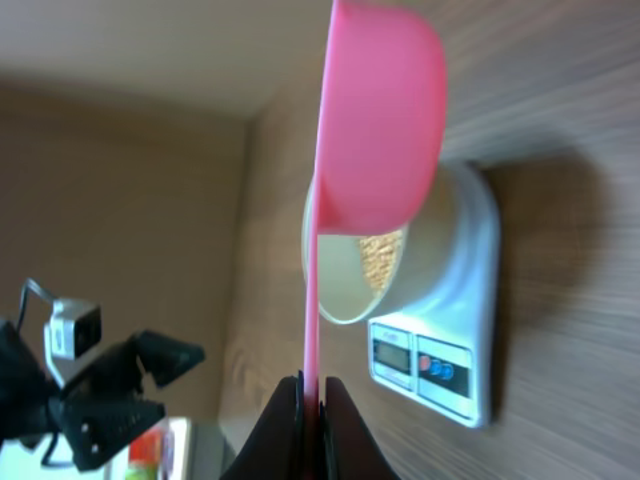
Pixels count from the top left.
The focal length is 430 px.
From the viewpoint of this photo, the spot at (124, 127) is 1019mm away.
Out of the spot at (235, 443) and the spot at (536, 255), closest to the camera is the spot at (536, 255).
Along the camera's viewing axis, the spot at (174, 128) is 1059mm out.
The spot at (522, 119) is at a depth of 334mm.
